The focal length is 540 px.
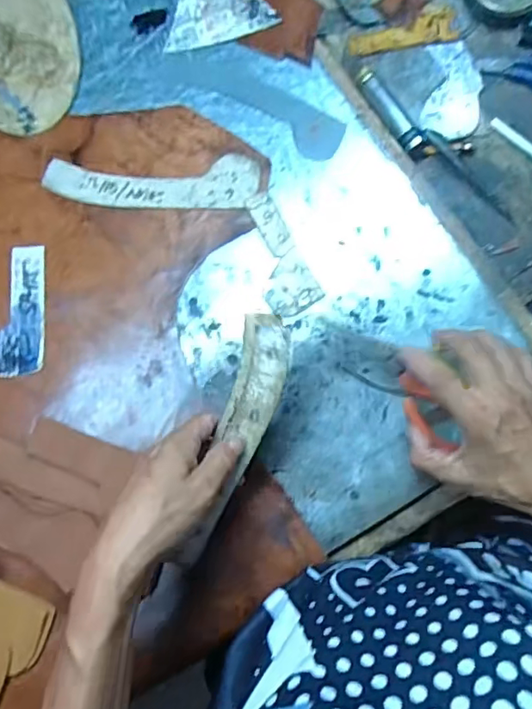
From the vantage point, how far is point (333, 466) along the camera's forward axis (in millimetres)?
465

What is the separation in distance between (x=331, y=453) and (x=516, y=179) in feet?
1.118

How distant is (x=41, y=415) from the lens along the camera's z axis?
47.7cm

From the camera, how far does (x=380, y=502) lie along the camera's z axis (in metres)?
0.453

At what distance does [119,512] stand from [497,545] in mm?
344

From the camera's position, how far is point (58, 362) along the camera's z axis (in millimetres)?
492

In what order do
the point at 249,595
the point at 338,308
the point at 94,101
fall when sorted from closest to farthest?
the point at 249,595, the point at 338,308, the point at 94,101

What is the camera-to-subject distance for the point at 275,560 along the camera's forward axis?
44.7 centimetres

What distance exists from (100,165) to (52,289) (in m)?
0.132

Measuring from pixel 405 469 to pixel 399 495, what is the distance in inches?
0.87

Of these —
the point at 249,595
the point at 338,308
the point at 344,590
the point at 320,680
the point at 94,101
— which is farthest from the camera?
the point at 94,101

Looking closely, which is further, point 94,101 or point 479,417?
point 94,101

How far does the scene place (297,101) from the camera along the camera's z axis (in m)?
0.544

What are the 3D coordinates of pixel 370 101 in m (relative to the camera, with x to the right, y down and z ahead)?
(0.106, -0.257, 0.547)

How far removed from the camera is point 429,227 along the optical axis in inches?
19.90

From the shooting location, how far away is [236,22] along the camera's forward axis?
0.558 m

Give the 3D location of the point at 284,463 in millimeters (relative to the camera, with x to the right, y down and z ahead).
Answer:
(16, 95, 469)

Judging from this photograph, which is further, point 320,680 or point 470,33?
point 470,33

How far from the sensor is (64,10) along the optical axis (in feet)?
1.833

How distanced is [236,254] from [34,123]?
0.812ft

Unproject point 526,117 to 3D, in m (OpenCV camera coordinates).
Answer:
(0.269, -0.245, 0.556)

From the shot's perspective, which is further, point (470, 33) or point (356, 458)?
point (470, 33)

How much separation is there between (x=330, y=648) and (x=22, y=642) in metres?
0.273
